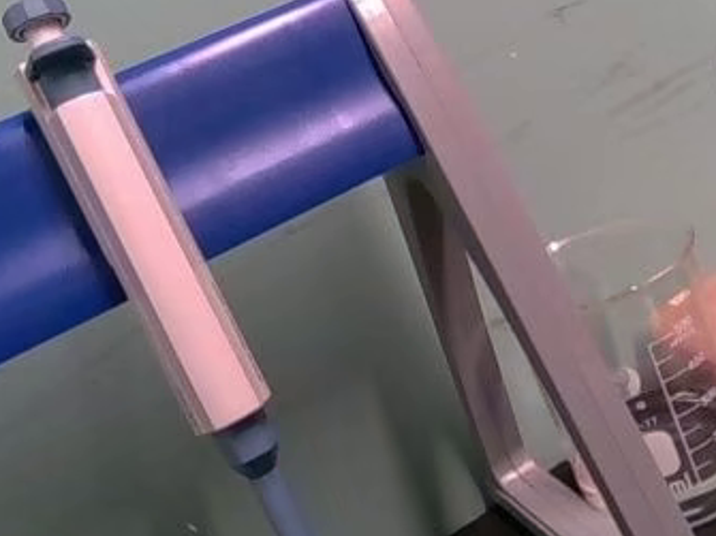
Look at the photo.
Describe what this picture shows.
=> A pale pipette with a grey tip end hangs on a blue bar held by a metal frame, with a clear glass beaker behind it on a grey-green surface.
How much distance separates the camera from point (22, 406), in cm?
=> roughly 42.4 centimetres
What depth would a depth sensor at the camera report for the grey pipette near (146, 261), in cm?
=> roughly 24.4 centimetres
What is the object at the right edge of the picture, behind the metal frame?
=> It is a clear glass beaker with white markings.
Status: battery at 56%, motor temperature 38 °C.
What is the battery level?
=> The battery is at 56%.
